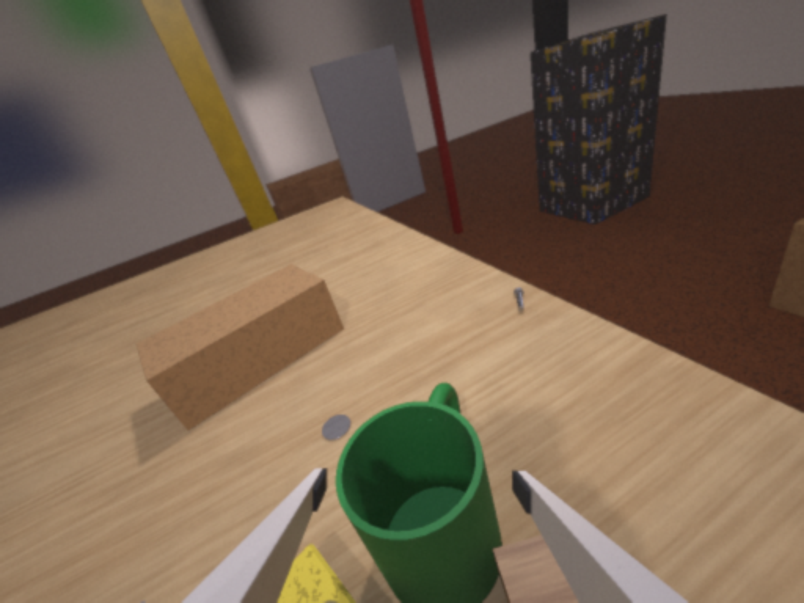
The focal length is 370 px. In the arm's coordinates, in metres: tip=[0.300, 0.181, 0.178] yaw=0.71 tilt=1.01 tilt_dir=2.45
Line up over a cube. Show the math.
Cube: at (531, 573)
Spot straight below the gripper: (461, 588)
Gap right in the picture: about 0.034 m
Gap up in the picture: about -0.008 m, ignoring height (the point only appears above the landing spot because of the viewpoint)
Picture right, in the arm's axes = (cos(yaw), sin(yaw)) = (cos(0.71), sin(0.71)) = (0.758, 0.652)
Picture up, in the arm's axes = (-sin(yaw), cos(yaw)) = (-0.652, 0.758)
Move = gap right * picture right + gap up * picture up = 0.034 * (0.758, 0.652) + (-0.008) * (-0.652, 0.758) = (0.031, 0.016) m
New position = tip + move = (0.300, 0.181) + (0.031, 0.016) = (0.331, 0.197) m
Length of the move = sqrt(0.031^2 + 0.016^2) = 0.035 m
Lined up before moving (within 0.02 m)? 0.035 >= 0.02, so no
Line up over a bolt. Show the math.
Bolt: at (518, 297)
Spot straight below the gripper: (461, 588)
Gap right in the picture: about 0.090 m
Gap up in the picture: about 0.239 m
Picture right, in the arm's axes = (cos(yaw), sin(yaw)) = (cos(0.71), sin(0.71)) = (0.758, 0.652)
Picture up, in the arm's axes = (-sin(yaw), cos(yaw)) = (-0.652, 0.758)
Move = gap right * picture right + gap up * picture up = 0.090 * (0.758, 0.652) + 0.239 * (-0.652, 0.758) = (-0.088, 0.240) m
New position = tip + move = (0.300, 0.181) + (-0.088, 0.240) = (0.212, 0.421) m
Length of the move = sqrt((-0.088)^2 + 0.240^2) = 0.256 m
Lined up before moving (within 0.02 m)? 0.256 >= 0.02, so no
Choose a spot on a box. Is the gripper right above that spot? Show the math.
Box: at (237, 343)
Spot straight below the gripper: (461, 588)
Gap right in the picture: about -0.179 m
Gap up in the picture: about 0.192 m
Picture right, in the arm's axes = (cos(yaw), sin(yaw)) = (cos(0.71), sin(0.71)) = (0.758, 0.652)
Picture up, in the arm's axes = (-sin(yaw), cos(yaw)) = (-0.652, 0.758)
Move = gap right * picture right + gap up * picture up = -0.179 * (0.758, 0.652) + 0.192 * (-0.652, 0.758) = (-0.261, 0.029) m
New position = tip + move = (0.300, 0.181) + (-0.261, 0.029) = (0.039, 0.210) m
Length of the move = sqrt((-0.261)^2 + 0.029^2) = 0.263 m
Lined up (within 0.02 m)? 0.263 >= 0.02, so no
